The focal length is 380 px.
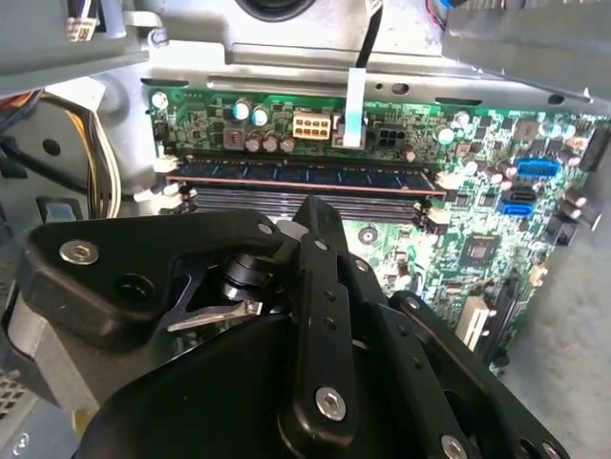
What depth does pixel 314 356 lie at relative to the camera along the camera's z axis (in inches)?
2.76

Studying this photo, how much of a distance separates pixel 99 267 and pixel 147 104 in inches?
6.42

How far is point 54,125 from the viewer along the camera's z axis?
211 millimetres

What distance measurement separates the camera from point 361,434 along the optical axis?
0.07 metres

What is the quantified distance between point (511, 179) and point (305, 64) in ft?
0.43

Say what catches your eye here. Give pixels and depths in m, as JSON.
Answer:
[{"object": "green motherboard", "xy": [477, 220], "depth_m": 0.228}, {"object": "ram", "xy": [287, 178], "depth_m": 0.185}]

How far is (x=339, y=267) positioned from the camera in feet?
0.40

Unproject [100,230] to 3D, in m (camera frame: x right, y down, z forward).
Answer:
(-0.042, 0.000, 0.078)

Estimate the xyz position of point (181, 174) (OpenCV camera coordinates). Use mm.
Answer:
(-60, -27, 185)

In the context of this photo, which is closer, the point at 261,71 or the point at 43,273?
the point at 43,273

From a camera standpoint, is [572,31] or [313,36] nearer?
[572,31]

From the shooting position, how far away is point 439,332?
10.7 centimetres

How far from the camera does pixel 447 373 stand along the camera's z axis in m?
0.10

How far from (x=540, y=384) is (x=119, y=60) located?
0.30m

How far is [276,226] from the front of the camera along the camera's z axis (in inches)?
4.66

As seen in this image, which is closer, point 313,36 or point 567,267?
point 313,36

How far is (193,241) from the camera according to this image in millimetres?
90

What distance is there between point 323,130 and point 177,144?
0.08m
